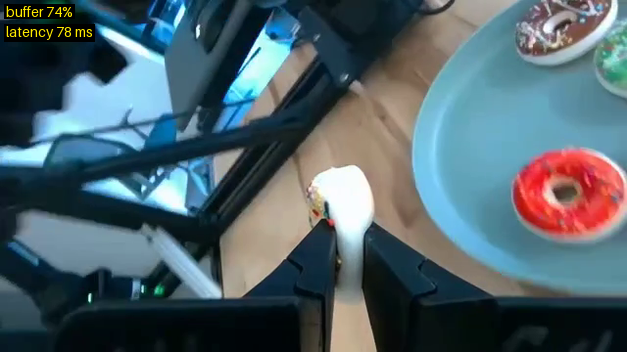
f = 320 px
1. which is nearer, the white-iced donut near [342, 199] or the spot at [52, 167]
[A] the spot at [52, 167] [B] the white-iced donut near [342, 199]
B
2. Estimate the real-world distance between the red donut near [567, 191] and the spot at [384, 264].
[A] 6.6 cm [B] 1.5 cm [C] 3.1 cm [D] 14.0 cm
D
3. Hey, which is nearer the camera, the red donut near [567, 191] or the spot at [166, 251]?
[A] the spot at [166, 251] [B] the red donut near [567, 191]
B
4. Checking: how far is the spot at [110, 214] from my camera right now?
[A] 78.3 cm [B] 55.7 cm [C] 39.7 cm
C
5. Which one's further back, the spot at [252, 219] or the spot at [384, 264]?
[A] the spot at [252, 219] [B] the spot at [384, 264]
A
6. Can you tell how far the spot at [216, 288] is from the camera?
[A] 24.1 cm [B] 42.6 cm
B
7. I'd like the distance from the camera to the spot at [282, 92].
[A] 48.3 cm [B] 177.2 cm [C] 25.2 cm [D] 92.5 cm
A
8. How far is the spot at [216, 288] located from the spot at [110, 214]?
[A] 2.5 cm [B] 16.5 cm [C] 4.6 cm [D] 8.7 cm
B
